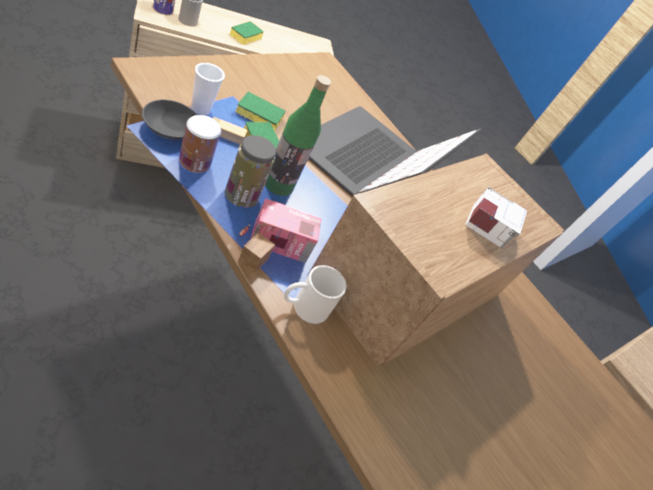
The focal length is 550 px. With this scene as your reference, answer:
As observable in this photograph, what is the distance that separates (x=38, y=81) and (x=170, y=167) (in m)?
1.67

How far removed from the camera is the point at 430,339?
1181 mm

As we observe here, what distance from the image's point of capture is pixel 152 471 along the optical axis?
1.62 m

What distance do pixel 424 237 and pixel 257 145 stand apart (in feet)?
1.31

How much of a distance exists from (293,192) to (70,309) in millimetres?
1007

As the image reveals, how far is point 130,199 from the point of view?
2.23 m

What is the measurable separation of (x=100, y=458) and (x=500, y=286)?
1226 millimetres

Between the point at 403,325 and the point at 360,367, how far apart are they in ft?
0.45

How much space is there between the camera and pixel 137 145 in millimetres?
2156

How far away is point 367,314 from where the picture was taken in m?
1.06

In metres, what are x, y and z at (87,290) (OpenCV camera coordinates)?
(-0.835, 0.158, 1.909)

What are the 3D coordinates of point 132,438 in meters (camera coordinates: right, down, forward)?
(-0.588, 0.588, 1.656)

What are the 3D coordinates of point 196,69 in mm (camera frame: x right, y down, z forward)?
(-306, -415, 1293)

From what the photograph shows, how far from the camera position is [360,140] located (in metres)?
1.53

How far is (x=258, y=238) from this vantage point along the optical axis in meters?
1.11

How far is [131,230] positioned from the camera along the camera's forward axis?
7.010 feet

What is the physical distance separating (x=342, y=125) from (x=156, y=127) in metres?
0.52

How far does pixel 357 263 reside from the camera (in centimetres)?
104.4
